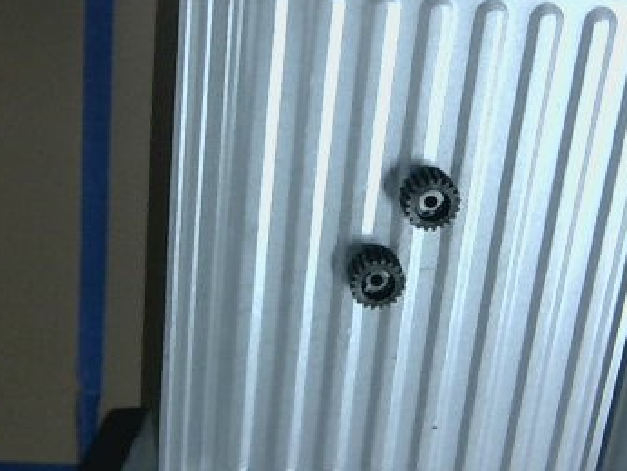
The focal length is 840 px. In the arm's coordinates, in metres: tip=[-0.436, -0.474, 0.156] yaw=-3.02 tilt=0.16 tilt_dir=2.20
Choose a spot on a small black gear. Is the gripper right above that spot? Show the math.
Small black gear: pixel (428, 196)
Where the gripper would land: (324, 176)
Error right in the picture: about 0.037 m
Error up in the picture: about -0.009 m
Picture right, in the arm's axes = (cos(yaw), sin(yaw)) = (cos(-3.02), sin(-3.02)) = (-0.993, -0.121)
Picture up, in the arm's axes = (-sin(yaw), cos(yaw)) = (0.121, -0.993)
Move = error right * picture right + error up * picture up = 0.037 * (-0.993, -0.121) + (-0.009) * (0.121, -0.993) = (-0.038, 0.004) m
New position = tip + move = (-0.436, -0.474) + (-0.038, 0.004) = (-0.474, -0.470) m
Distance to move = sqrt((-0.038)^2 + 0.004^2) = 0.038 m
Lined up (within 0.02 m)? 0.038 >= 0.02, so no
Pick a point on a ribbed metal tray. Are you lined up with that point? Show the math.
Ribbed metal tray: pixel (553, 69)
Where the gripper would land: (324, 176)
Error right in the picture: about 0.084 m
Error up in the picture: about 0.037 m
Picture right, in the arm's axes = (cos(yaw), sin(yaw)) = (cos(-3.02), sin(-3.02)) = (-0.993, -0.121)
Picture up, in the arm's axes = (-sin(yaw), cos(yaw)) = (0.121, -0.993)
Move = error right * picture right + error up * picture up = 0.084 * (-0.993, -0.121) + 0.037 * (0.121, -0.993) = (-0.079, -0.047) m
New position = tip + move = (-0.436, -0.474) + (-0.079, -0.047) = (-0.515, -0.521) m
Distance to move = sqrt((-0.079)^2 + (-0.047)^2) = 0.092 m
Lined up (within 0.02 m)? 0.092 >= 0.02, so no
